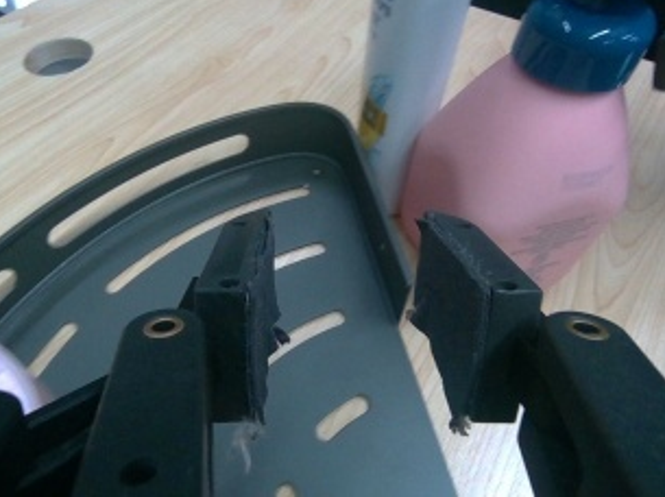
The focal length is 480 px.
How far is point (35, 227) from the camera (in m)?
0.210
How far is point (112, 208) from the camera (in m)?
0.248
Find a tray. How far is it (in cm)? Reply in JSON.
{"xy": [97, 262], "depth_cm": 23.5}
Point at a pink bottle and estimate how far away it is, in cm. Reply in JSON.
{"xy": [520, 164], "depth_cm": 16.4}
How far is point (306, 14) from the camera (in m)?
0.391
